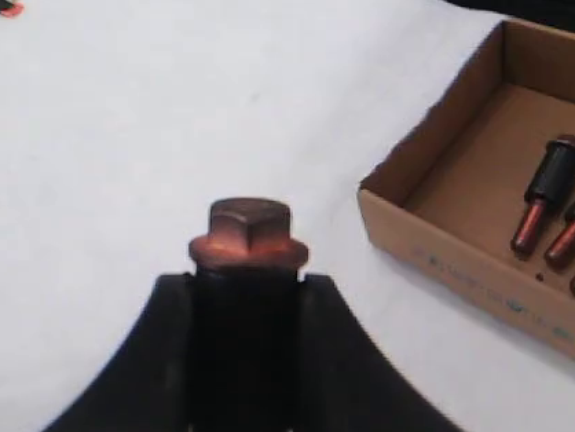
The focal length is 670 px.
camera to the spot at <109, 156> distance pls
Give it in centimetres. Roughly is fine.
49 cm
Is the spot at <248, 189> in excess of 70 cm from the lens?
no
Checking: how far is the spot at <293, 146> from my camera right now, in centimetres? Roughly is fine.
45 cm
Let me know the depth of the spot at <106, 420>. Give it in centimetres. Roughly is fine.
8 cm
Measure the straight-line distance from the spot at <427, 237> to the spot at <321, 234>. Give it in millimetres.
86 mm
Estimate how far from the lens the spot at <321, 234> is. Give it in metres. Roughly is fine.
0.41 m
